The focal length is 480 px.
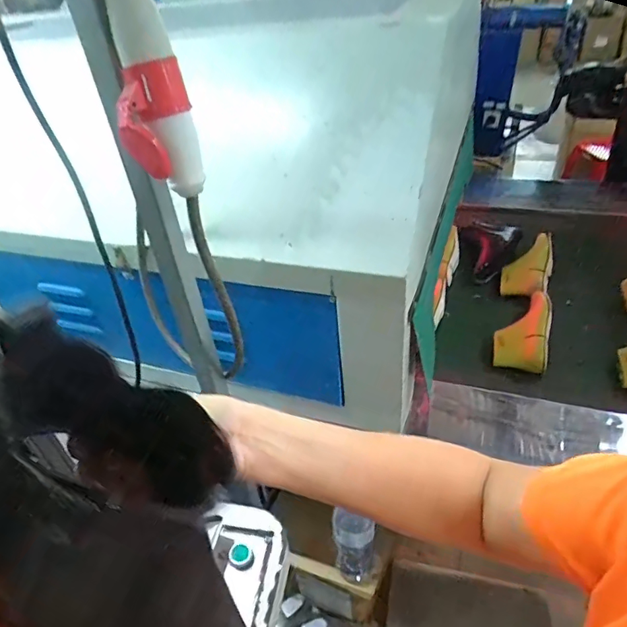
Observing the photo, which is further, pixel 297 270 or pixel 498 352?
pixel 498 352

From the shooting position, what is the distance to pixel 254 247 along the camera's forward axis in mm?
701

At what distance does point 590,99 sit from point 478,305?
1.202m

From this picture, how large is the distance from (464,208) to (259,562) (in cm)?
107.0

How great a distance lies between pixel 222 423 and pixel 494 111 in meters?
1.689

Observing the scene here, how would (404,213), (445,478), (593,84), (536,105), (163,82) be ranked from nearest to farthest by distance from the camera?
(445,478) < (163,82) < (404,213) < (593,84) < (536,105)

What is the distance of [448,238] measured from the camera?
1.235 m

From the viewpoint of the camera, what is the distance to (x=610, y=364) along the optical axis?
1.005 meters

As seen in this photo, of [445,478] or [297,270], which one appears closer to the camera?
[445,478]

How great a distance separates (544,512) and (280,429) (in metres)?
0.188

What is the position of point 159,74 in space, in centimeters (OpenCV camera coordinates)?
(-14.0, -21.7, 43.0)

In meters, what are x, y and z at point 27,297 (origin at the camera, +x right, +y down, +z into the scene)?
(-0.553, -0.030, 0.900)

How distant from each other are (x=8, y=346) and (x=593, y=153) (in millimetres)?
2237

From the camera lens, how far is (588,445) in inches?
34.58

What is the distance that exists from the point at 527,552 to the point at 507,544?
1.5cm

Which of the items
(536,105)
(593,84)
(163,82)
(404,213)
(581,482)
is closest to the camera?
(581,482)

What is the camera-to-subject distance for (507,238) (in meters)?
1.212

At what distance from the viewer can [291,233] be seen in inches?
27.04

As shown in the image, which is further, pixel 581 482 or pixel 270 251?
pixel 270 251

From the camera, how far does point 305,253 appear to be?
2.220 feet

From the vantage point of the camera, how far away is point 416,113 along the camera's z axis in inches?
24.23

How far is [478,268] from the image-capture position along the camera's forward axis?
1165 millimetres

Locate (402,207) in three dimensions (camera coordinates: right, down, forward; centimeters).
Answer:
(11.7, -14.0, 63.5)
